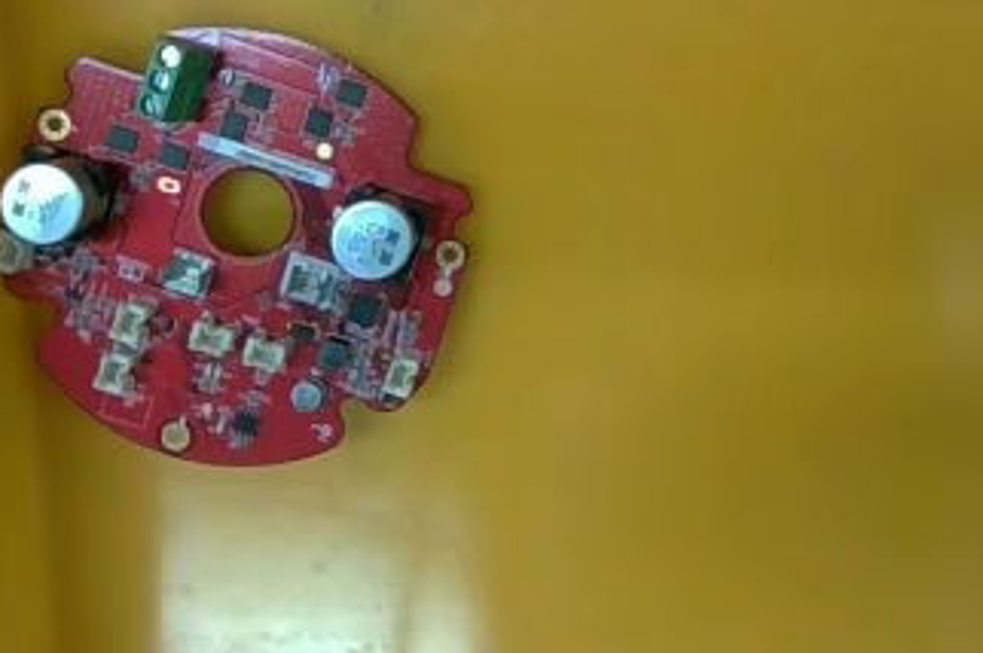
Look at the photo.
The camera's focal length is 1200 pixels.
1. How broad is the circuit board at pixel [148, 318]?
Roughly 8.8 centimeters.
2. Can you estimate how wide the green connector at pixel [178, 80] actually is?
I'd say 1.1 centimeters.
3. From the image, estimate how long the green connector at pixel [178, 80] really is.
1.6 centimeters end to end.
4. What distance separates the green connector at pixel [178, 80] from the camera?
It's about 23.3 centimeters away.
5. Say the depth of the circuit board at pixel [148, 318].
It's 24.5 centimeters away.
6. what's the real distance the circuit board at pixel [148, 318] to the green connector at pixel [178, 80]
About 5.1 centimeters apart.
